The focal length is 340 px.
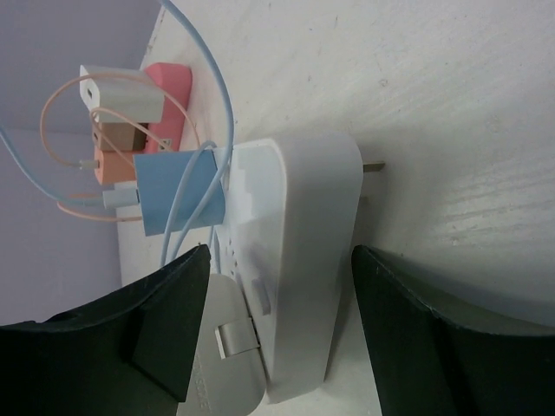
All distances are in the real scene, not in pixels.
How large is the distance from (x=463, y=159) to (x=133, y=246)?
0.60 meters

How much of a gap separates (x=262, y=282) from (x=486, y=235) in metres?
0.08

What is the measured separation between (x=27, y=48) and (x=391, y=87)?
0.58m

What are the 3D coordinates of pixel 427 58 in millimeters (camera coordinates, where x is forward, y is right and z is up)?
(121, 51, 55)

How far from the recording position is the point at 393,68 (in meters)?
0.13

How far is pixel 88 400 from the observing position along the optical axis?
6.3cm

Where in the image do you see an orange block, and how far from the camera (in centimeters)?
[111,159], 34.4 centimeters

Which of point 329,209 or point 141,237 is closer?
point 329,209

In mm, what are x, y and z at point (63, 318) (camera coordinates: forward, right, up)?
(73, -47, -23)

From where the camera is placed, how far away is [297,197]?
0.11 metres

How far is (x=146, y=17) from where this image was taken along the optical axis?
45.9 cm

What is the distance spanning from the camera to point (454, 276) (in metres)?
0.12

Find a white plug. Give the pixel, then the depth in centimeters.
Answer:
(117, 91), 28.1 centimeters

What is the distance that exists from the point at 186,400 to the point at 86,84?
0.907 feet

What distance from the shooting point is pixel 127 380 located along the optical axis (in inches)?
2.85

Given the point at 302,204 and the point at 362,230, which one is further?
the point at 362,230

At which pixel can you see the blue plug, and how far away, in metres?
(157, 190), 0.173 metres

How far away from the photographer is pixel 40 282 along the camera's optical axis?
27.69 inches

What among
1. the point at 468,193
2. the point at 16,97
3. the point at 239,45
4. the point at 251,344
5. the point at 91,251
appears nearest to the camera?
the point at 468,193

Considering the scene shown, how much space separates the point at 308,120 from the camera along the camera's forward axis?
17.8 cm
